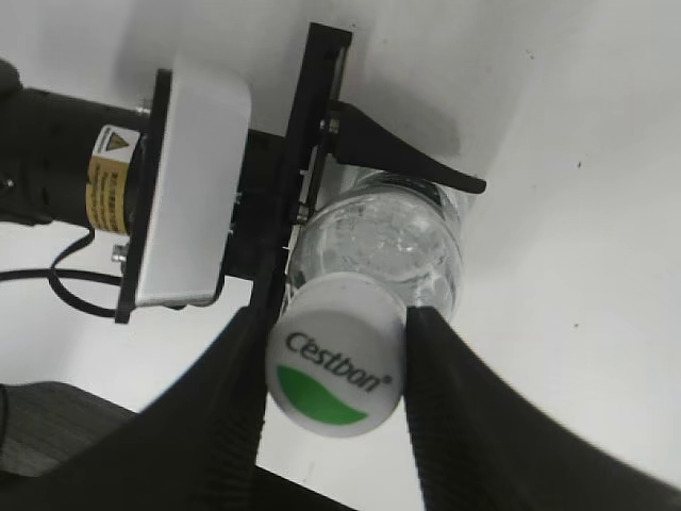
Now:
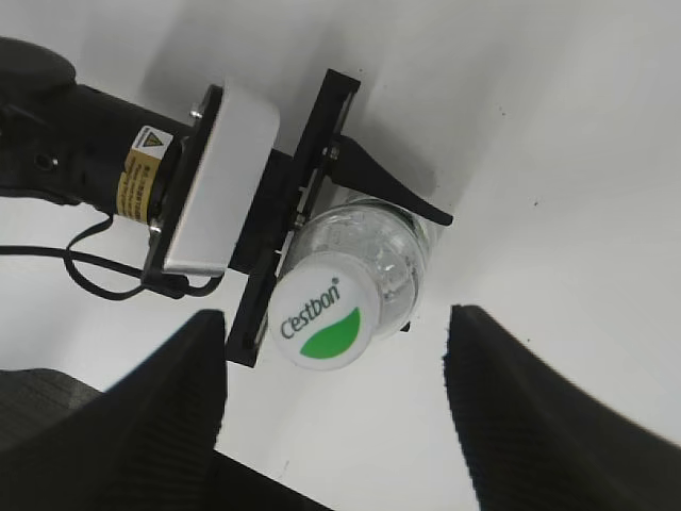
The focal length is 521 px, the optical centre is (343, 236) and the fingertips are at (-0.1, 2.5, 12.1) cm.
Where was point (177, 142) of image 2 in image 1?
[139, 142]
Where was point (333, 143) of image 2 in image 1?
[331, 113]
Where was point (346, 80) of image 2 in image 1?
[334, 33]
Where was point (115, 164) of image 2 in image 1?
[77, 175]
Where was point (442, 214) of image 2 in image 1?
[472, 181]
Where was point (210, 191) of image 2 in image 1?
[176, 205]
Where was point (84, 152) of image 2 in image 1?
[39, 168]
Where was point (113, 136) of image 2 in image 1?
[68, 144]
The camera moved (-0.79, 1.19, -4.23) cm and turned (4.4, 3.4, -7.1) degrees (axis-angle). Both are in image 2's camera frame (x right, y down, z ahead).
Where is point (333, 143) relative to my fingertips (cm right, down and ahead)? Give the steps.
Same point in image 1: (331, 113)
Lens distortion: small
Corrected for the turn = (331, 113) rotated by (-4.4, -3.4, 7.1) degrees = (313, 152)
Parallax in x = 313 − 333 = -20 px
Pixels from centre = 313 − 343 = -30 px
Depth = (focal length × move right − pixels from centre × move ahead) ÷ parallax = (521 × (-0.79) − (-30) × (-4.23)) ÷ (-20) = (-411.59 − 126.9) ÷ (-20) = -538.49 ÷ (-20) = 26.9 cm
Right of the camera = (x − centre x) × depth ÷ focal length = (333 − 343) × 26.9 ÷ 521 = -0.5 cm
Down from the camera = (y − centre y) × depth ÷ focal length = (143 − 236) × 26.9 ÷ 521 = -4.8 cm
From the fingertips = (right, down, depth) − fingertips = (-0.5, -4.8, 26.9) − (-0.1, 2.5, 12.1) = (-0.4, -7.3, 14.8) cm
If I closed now, would that point be between the fingertips? no
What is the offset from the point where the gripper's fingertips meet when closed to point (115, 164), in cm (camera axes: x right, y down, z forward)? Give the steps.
Same point in image 1: (77, 175)
Lens distortion: small
Corrected for the turn = (77, 175) rotated by (-4.4, -3.4, 7.1) degrees = (47, 179)
Parallax in x = 47 − 115 = -68 px
Pixels from centre = 47 − 343 = -296 px
Depth = (focal length × move right − pixels from centre × move ahead) ÷ parallax = (521 × (-0.79) − (-296) × (-4.23)) ÷ (-68) = (-411.59 − 1252.08) ÷ (-68) = -1663.67 ÷ (-68) = 24.5 cm
Right of the camera = (x − centre x) × depth ÷ focal length = (115 − 343) × 24.5 ÷ 521 = -10.7 cm
Down from the camera = (y − centre y) × depth ÷ focal length = (164 − 236) × 24.5 ÷ 521 = -3.4 cm
From the fingertips = (right, down, depth) − fingertips = (-10.7, -3.4, 24.5) − (-0.1, 2.5, 12.1) = (-10.6, -5.9, 12.4) cm
If I closed now, would that point be between the fingertips? no
